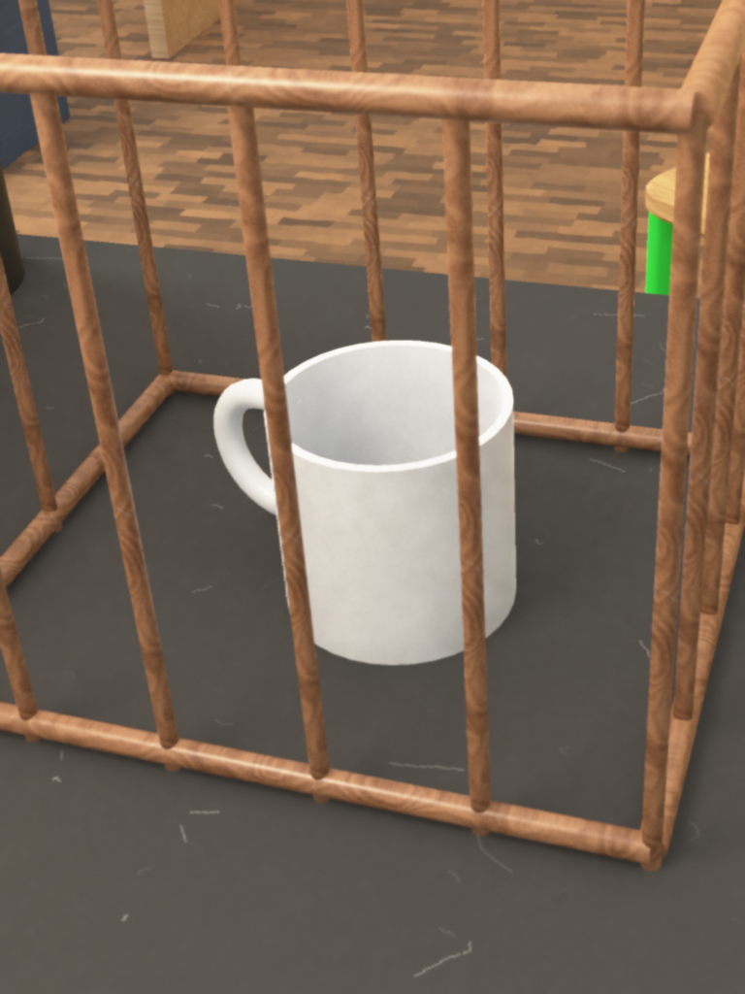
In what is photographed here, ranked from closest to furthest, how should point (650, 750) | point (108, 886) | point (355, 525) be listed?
point (650, 750) < point (108, 886) < point (355, 525)

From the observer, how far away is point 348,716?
0.47 m

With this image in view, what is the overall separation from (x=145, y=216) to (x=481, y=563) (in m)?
0.28

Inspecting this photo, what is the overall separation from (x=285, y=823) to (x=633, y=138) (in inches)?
9.98

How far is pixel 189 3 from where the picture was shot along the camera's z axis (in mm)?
3494

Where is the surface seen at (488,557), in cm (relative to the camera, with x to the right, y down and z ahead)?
(3.7, 1.9, 48.1)

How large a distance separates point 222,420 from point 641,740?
0.591ft

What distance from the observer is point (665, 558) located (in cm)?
35.3

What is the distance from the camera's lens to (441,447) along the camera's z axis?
0.53 m

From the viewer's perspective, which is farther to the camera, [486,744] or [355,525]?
[355,525]

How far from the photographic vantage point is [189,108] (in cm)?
317.8

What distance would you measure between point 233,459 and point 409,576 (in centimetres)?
9.6

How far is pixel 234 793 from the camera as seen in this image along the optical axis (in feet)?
1.47

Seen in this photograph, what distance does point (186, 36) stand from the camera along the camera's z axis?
3503 mm

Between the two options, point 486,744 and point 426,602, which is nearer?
point 486,744

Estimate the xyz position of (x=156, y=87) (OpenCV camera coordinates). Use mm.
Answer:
(-46, -88, 325)

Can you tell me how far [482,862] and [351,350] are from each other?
0.18 meters

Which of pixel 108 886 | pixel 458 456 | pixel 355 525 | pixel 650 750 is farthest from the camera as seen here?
pixel 355 525

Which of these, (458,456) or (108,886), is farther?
(108,886)

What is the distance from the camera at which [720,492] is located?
0.46 meters

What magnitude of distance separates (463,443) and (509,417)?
11.8 centimetres

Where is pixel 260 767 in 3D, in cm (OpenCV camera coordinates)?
(-3.3, 7.9, 44.3)

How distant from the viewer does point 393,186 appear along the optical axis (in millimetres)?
2776
